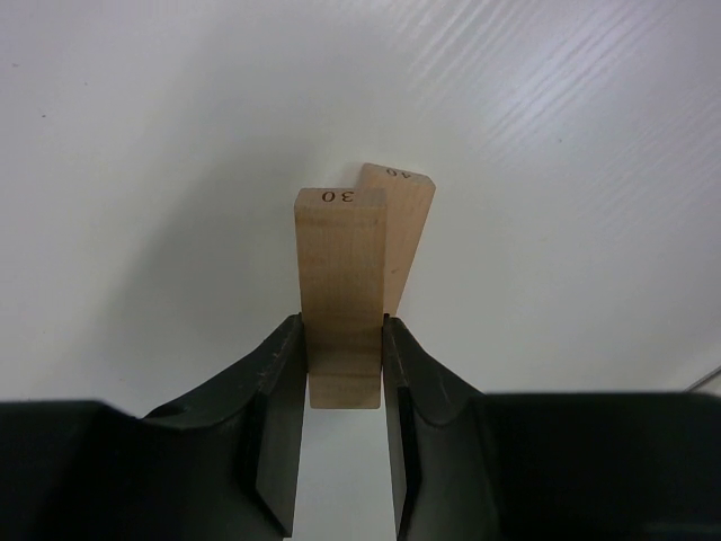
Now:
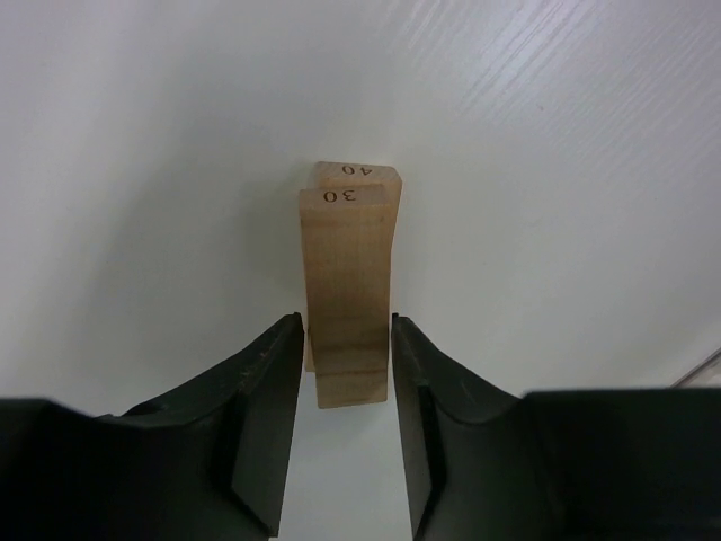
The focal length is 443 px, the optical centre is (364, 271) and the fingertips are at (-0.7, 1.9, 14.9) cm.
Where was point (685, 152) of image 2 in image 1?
[679, 192]
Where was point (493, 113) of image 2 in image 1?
[520, 139]
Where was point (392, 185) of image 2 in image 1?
[426, 190]
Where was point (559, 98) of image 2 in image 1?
[575, 134]
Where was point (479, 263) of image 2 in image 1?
[491, 269]
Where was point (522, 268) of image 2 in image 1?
[528, 278]
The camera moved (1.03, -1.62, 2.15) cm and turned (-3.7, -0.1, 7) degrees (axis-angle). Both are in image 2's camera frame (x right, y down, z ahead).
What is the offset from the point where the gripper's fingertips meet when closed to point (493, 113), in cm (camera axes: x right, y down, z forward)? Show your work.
Match in image 1: (520, 139)
Lens distortion: small
Without the rotation = (520, 139) rotated by (3.7, 0.1, -7) degrees = (505, 88)
Parallax in y = 88 − 113 = -25 px
Pixels from centre = 88 − 271 = -183 px
Depth = (focal length × move down − pixels from centre × move ahead) / parallax = (443 × (-1.62) − (-183) × 2.15) / (-25) = (-717.66 − (-393.45)) / (-25) = -324.21 / (-25) = 13.0 cm
Right of the camera = (x − centre x) × depth / focal length = (493 − 364) × 13.0 / 443 = 3.8 cm
Down from the camera = (y − centre y) × depth / focal length = (113 − 271) × 13.0 / 443 = -4.6 cm
Offset = (right, down, depth) − fingertips = (3.8, -4.6, 13.0) − (-0.7, 1.9, 14.9) = (4.5, -6.5, -1.9) cm
Between the fingers? no
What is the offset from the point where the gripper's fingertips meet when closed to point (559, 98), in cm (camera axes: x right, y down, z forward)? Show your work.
Match in image 1: (575, 134)
Lens distortion: small
Without the rotation = (575, 134) rotated by (3.7, 0.1, -7) degrees = (561, 76)
Parallax in y = 76 − 98 = -22 px
Pixels from centre = 76 − 271 = -195 px
Depth = (focal length × move down − pixels from centre × move ahead) / parallax = (443 × (-1.62) − (-195) × 2.15) / (-22) = (-717.66 − (-419.25)) / (-22) = -298.41 / (-22) = 13.6 cm
Right of the camera = (x − centre x) × depth / focal length = (559 − 364) × 13.6 / 443 = 6.0 cm
Down from the camera = (y − centre y) × depth / focal length = (98 − 271) × 13.6 / 443 = -5.3 cm
Offset = (right, down, depth) − fingertips = (6.0, -5.3, 13.6) − (-0.7, 1.9, 14.9) = (6.7, -7.2, -1.3) cm
Between the fingers? no
